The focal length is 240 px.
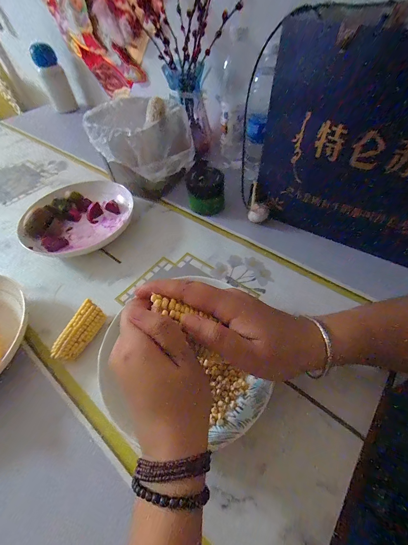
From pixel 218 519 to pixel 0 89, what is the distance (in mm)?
1892

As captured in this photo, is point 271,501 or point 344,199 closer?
point 271,501

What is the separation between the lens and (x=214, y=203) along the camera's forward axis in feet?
1.54

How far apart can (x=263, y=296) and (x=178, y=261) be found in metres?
0.15

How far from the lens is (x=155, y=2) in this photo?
0.47 m

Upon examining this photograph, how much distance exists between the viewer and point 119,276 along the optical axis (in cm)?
39.9

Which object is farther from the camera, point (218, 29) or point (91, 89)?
point (91, 89)

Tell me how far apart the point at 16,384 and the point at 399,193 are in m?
0.54

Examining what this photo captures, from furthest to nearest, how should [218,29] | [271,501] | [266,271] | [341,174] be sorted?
1. [218,29]
2. [266,271]
3. [341,174]
4. [271,501]

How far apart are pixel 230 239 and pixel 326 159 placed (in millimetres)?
187

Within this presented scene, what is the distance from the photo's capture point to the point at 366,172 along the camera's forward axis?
0.30 meters

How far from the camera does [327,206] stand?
1.215ft

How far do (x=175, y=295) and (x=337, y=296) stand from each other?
261 mm

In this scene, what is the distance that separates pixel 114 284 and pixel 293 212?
331mm

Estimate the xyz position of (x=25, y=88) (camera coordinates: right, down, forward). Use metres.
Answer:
(-0.852, -0.878, 1.131)

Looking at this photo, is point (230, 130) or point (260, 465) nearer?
point (260, 465)

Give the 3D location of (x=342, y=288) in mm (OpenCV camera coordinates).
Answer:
(206, 24, 354)

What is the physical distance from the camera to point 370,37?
0.551ft

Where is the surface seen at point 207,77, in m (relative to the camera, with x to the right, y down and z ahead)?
(0.009, -0.442, 0.538)

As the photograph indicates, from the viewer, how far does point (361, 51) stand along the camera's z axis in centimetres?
18.7

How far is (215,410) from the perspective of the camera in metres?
0.25

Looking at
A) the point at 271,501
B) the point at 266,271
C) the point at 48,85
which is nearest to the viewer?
the point at 271,501

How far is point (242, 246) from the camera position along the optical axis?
41.8 centimetres
